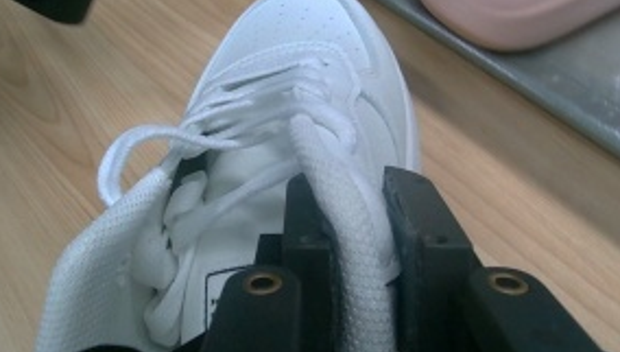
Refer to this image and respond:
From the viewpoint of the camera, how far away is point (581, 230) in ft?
0.74

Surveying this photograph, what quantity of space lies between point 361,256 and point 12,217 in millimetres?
223

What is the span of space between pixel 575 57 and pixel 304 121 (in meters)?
0.23

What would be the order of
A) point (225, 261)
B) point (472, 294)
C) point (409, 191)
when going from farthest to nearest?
point (225, 261)
point (409, 191)
point (472, 294)

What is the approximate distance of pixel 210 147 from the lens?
0.488 ft

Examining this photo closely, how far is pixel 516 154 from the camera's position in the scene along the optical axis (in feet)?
0.82

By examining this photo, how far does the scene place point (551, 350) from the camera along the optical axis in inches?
2.22

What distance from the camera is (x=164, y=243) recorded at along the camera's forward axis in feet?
0.43

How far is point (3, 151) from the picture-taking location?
0.26 metres

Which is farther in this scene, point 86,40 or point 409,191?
point 86,40

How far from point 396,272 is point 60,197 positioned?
215mm

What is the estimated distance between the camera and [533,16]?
10.04 inches

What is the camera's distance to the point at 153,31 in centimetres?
30.2

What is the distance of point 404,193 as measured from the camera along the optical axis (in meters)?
0.09

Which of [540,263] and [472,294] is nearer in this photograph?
[472,294]

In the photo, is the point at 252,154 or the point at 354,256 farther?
the point at 252,154

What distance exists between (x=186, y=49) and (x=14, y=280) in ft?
0.52

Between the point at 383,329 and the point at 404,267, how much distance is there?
0.43 inches

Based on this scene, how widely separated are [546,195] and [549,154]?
0.083 feet

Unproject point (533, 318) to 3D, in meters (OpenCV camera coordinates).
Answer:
(0.030, 0.019, 0.063)

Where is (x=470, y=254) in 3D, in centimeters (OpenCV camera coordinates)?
(2.6, 1.3, 7.5)

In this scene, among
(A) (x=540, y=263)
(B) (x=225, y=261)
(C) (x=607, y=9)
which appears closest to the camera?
(B) (x=225, y=261)

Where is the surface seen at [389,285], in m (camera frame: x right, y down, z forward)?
(0.014, 0.019, 0.084)
